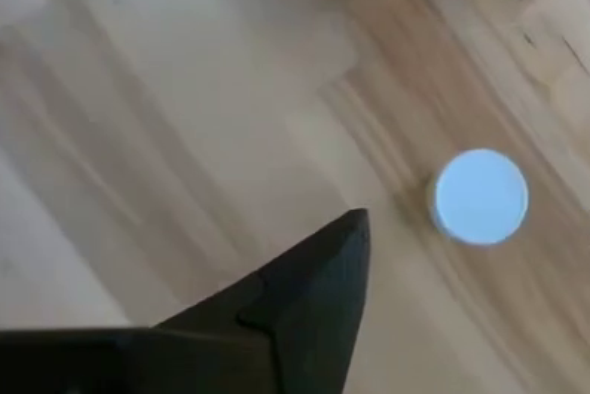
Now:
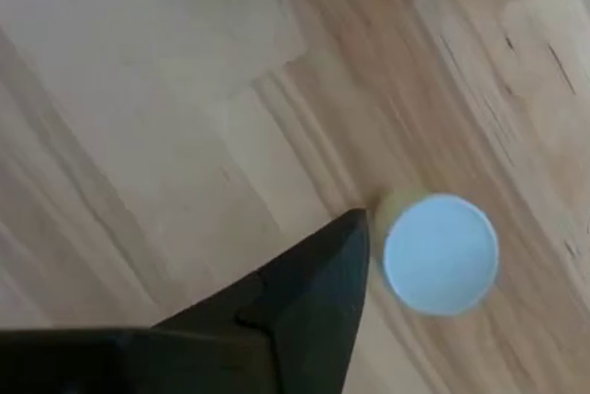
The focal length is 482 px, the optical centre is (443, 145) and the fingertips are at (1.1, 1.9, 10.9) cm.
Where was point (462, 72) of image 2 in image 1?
[490, 67]
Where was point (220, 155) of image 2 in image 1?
[296, 150]
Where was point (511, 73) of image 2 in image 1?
[533, 64]
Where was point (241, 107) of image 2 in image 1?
[310, 111]
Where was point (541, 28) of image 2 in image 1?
[555, 25]
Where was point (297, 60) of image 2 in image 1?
[353, 69]
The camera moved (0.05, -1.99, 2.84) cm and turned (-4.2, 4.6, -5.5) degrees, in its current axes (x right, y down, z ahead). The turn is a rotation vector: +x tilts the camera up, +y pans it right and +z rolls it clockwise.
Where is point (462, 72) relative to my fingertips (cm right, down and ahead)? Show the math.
In image 1: (490, 67)
Lens distortion: small
Corrected for the turn = (490, 67) rotated by (4.2, -4.6, 5.5) degrees = (461, 34)
Disparity in y = 34 - 72 = -38 px
Pixels from centre = 34 - 145 = -111 px
Depth = (focal length · move down - pixels from centre · move ahead) / disparity = (482 · (-1.99) - (-111) · 2.84) / (-38) = (-959.18 - (-315.24)) / (-38) = -643.94 / (-38) = 16.9 cm
Right of the camera = (x - centre x) · depth / focal length = (462 - 443) · 16.9 / 482 = 0.7 cm
Down from the camera = (y - centre y) · depth / focal length = (72 - 145) · 16.9 / 482 = -2.6 cm
From the fingertips = (right, down, depth) - fingertips = (0.7, -2.6, 16.9) - (1.1, 1.9, 10.9) = (-0.4, -4.5, 6.0) cm
Between the fingers? no
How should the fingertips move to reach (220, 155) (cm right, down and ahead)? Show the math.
In image 1: (296, 150)
Lens distortion: small
Corrected for the turn = (296, 150) rotated by (4.2, -4.6, 5.5) degrees = (254, 98)
Disparity in y = 98 - 155 = -57 px
Pixels from centre = 98 - 145 = -47 px
Depth = (focal length · move down - pixels from centre · move ahead) / disparity = (482 · (-1.99) - (-47) · 2.84) / (-57) = (-959.18 - (-133.48)) / (-57) = -825.7 / (-57) = 14.5 cm
Right of the camera = (x - centre x) · depth / focal length = (220 - 443) · 14.5 / 482 = -6.7 cm
Down from the camera = (y - centre y) · depth / focal length = (155 - 145) · 14.5 / 482 = 0.3 cm
From the fingertips = (right, down, depth) - fingertips = (-6.7, 0.3, 14.5) - (1.1, 1.9, 10.9) = (-7.8, -1.6, 3.6) cm
Between the fingers? no
